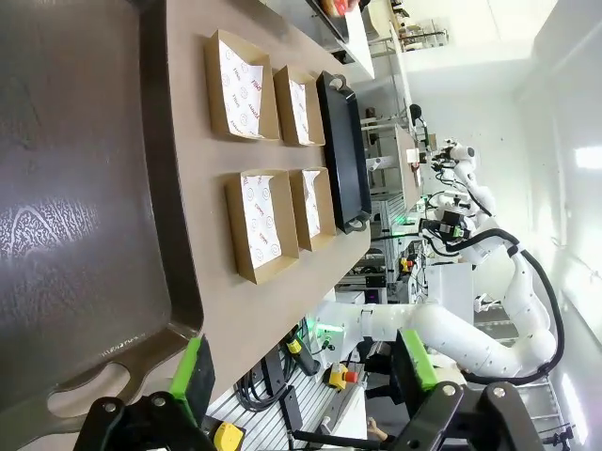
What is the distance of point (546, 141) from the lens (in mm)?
3203

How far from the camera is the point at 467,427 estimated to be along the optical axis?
0.272 feet

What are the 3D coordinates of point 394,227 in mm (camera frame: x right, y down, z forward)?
(794, -23, 2796)

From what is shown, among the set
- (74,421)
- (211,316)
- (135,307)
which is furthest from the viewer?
(211,316)

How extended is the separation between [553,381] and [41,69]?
16.861 ft

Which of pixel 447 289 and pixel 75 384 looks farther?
pixel 447 289

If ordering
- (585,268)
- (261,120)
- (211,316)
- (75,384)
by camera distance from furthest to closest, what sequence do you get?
(585,268)
(261,120)
(211,316)
(75,384)

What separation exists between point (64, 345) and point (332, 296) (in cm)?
95.2

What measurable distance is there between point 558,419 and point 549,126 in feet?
11.43

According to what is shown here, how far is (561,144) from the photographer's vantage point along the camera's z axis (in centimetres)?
286.8

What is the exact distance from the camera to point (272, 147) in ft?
1.78

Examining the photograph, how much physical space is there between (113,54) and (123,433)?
0.32 m

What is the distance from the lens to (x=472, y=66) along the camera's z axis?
3422 millimetres

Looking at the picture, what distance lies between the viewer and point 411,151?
2.75 meters

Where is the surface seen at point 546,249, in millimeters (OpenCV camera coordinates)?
(3263, 250, 3674)

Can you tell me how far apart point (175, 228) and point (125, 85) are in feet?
0.50

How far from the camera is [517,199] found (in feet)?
12.96

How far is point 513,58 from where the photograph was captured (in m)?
3.12

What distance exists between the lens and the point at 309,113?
69.1 cm

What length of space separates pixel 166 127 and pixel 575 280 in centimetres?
417.6

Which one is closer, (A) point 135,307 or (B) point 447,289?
(A) point 135,307

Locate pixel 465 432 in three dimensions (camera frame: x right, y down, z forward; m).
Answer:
(0.051, 0.063, 0.084)
